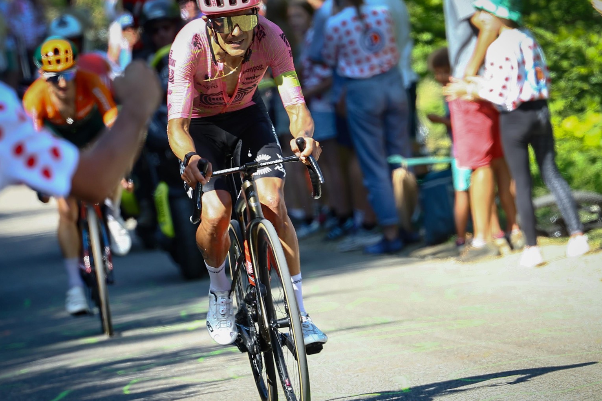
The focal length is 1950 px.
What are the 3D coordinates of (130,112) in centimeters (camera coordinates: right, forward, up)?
(-48, 556, 25)

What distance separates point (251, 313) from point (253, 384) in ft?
4.44

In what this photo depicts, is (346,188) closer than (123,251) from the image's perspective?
No

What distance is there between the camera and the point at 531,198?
16.3 metres

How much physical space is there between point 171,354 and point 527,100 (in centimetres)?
409

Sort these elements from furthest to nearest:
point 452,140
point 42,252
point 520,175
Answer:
point 42,252, point 452,140, point 520,175

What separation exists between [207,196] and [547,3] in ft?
31.1

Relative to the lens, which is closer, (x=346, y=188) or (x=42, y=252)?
(x=346, y=188)

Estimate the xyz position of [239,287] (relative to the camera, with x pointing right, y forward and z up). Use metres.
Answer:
(-0.34, 10.77, -0.48)

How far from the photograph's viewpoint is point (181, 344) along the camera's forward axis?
47.0ft

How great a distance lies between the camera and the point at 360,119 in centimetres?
2004

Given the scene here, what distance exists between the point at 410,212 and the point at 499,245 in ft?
9.87

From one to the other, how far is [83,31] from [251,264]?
15814mm

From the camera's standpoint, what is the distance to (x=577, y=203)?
18.4 meters

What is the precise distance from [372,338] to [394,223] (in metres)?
7.07

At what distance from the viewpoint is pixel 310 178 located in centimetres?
973

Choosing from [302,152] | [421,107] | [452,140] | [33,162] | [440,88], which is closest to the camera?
[33,162]

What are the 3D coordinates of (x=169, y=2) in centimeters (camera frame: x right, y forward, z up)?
(-141, 2088, 212)

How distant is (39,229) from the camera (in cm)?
3243

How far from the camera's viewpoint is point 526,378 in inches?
397

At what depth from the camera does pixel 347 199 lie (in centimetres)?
2284

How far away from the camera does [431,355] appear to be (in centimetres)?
1160
